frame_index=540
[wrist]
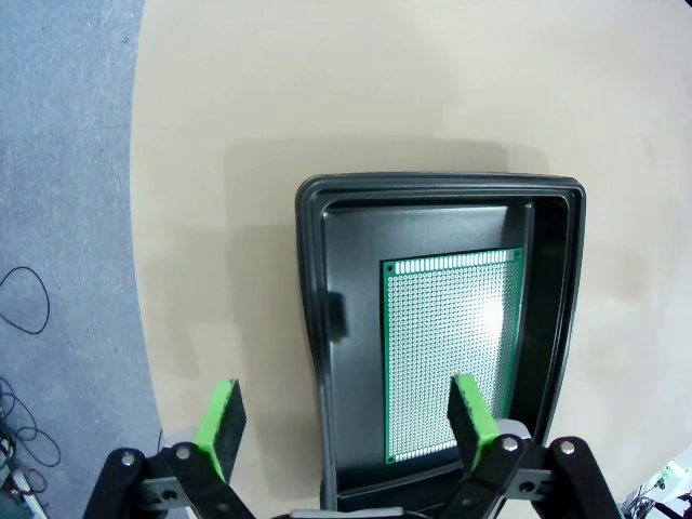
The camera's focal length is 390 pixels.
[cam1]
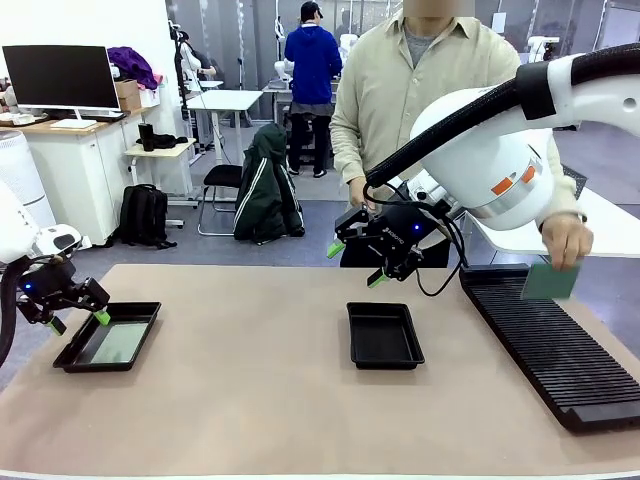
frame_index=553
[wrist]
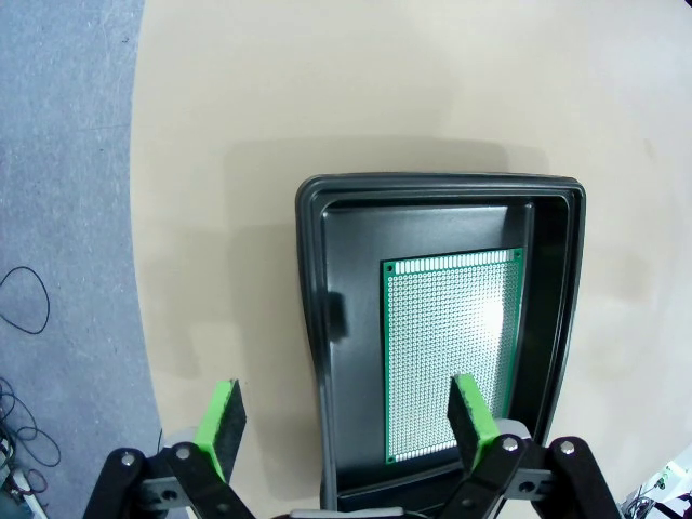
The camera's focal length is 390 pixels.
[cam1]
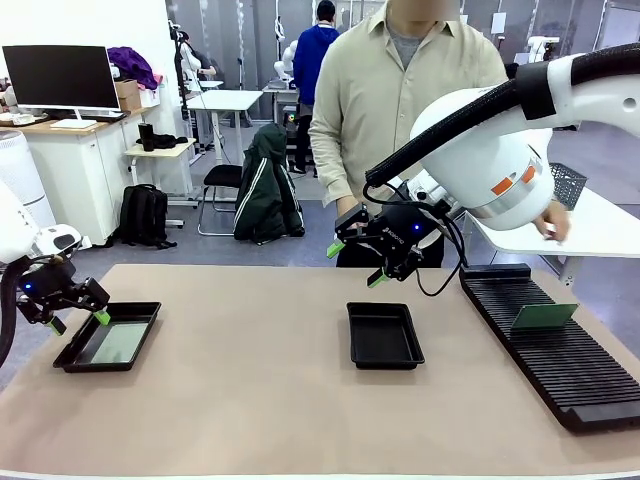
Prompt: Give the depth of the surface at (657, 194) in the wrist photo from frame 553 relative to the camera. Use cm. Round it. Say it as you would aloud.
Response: twenty-three centimetres

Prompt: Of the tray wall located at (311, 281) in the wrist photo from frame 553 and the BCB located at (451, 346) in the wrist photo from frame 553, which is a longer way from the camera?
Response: the BCB

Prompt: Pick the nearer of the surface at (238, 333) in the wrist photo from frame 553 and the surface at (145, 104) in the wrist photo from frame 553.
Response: the surface at (145, 104) in the wrist photo from frame 553

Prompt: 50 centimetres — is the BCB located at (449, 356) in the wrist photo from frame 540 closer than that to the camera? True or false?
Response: true

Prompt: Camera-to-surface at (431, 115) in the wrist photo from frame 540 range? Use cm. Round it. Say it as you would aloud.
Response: seventeen centimetres

